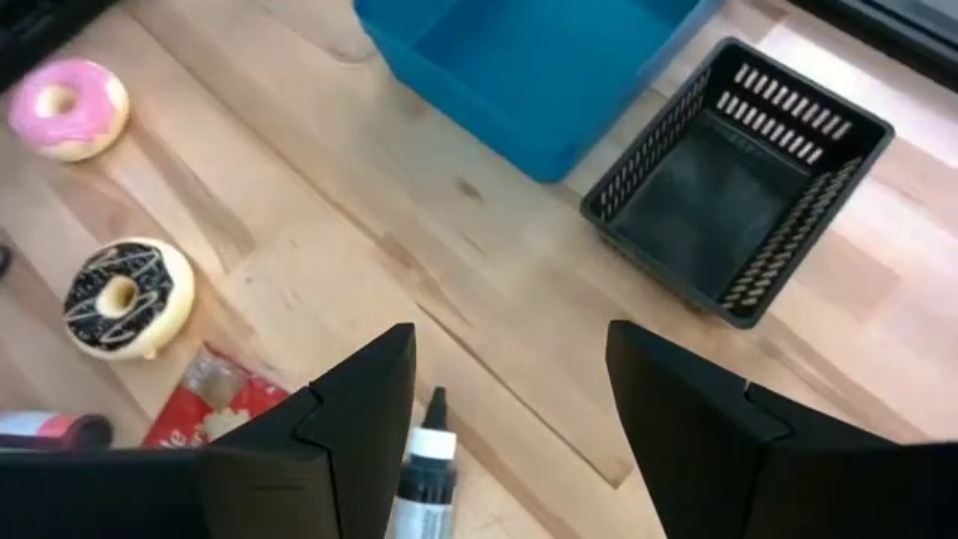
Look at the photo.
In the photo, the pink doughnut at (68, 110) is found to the left of the gripper.
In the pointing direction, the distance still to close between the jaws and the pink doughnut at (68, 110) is 0.30 m.
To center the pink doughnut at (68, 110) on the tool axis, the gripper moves 0.33 m left and 0.04 m up.
